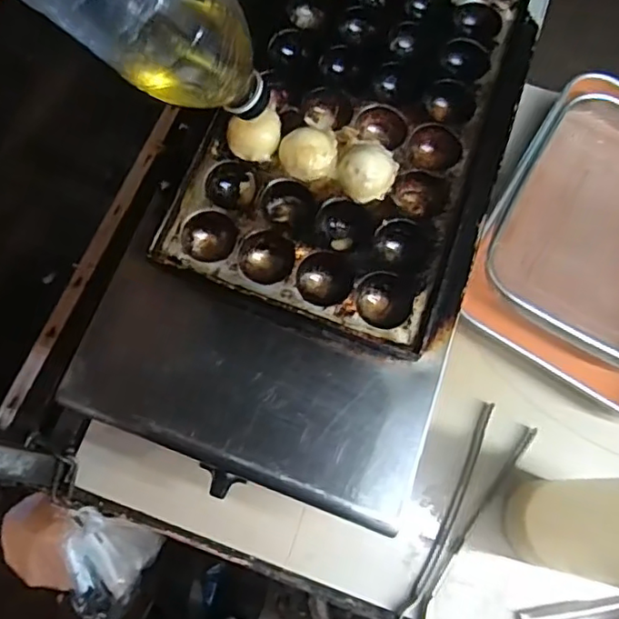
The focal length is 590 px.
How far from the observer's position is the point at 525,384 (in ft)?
2.010

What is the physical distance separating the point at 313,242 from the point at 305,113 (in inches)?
4.49

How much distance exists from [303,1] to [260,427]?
1.169 ft

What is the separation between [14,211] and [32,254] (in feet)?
0.398

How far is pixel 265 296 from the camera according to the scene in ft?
1.344

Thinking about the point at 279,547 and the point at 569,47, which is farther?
the point at 569,47

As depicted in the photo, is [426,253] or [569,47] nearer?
[426,253]

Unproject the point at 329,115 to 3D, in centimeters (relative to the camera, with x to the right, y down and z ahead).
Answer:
(1.6, -15.6, 47.4)

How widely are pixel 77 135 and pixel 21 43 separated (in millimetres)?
261

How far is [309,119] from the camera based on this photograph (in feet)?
1.541

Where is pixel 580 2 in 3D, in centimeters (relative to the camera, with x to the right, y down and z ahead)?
(100.7, -114.8, 224.1)

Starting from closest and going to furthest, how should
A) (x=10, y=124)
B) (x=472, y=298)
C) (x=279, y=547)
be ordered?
1. (x=279, y=547)
2. (x=472, y=298)
3. (x=10, y=124)

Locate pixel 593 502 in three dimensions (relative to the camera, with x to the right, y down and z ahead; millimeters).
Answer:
(222, 151, 491)

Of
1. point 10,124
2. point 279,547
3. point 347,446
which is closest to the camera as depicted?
point 347,446

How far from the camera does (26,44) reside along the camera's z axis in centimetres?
140.4

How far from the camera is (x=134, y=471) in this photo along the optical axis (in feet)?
1.834

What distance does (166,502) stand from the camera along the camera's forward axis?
1.825ft

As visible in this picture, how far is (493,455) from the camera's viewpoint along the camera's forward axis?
23.12 inches

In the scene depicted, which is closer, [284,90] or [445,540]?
[284,90]

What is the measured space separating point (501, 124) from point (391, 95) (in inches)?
3.56

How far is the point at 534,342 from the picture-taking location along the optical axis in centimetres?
65.0

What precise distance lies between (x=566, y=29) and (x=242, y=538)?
2.332 metres

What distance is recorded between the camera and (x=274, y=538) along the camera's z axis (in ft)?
1.811
